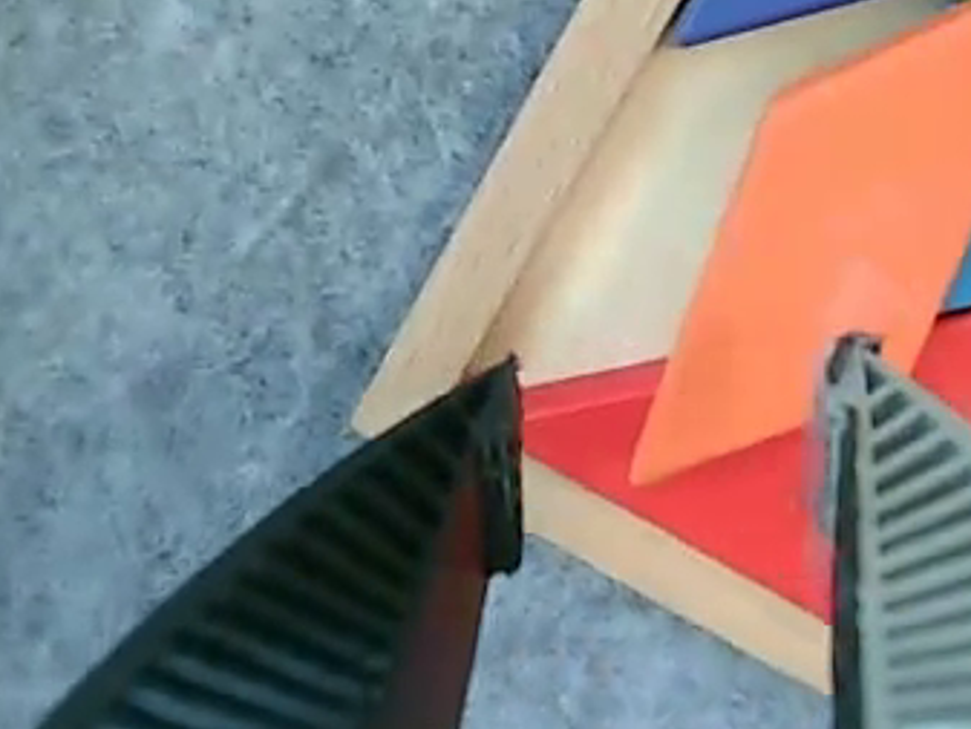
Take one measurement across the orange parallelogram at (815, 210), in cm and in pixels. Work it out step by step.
Real size ≈ 2.6 cm
Endpoints: (740, 178), (957, 272)
Size in pixels = √((957 - 740)² + (272 - 178)²) = 236 px
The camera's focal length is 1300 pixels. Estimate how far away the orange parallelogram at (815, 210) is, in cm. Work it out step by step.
Depth = focal length · real size / size in pixels = 1300 · 2.6 / 236 = 14.3 cm
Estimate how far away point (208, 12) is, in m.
0.163
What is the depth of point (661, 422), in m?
0.154
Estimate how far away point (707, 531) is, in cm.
16.2
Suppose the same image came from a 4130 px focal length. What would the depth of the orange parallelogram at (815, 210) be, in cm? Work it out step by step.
Depth = focal length · real size / size in pixels = 4130 · 2.6 / 236 = 45.5 cm
